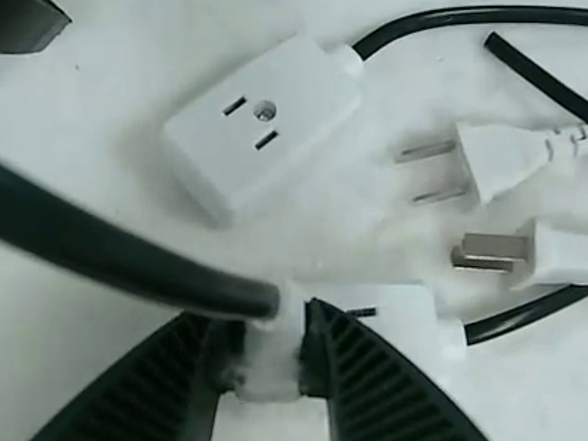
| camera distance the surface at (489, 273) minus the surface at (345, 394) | 72 mm |
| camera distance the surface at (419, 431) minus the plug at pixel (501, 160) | -77 mm |
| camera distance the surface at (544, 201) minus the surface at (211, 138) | 25 mm |
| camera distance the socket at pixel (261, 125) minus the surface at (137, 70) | -31 mm |
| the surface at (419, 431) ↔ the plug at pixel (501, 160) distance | 97 mm |
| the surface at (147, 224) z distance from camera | 175 mm |
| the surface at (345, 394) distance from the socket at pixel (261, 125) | 78 mm |
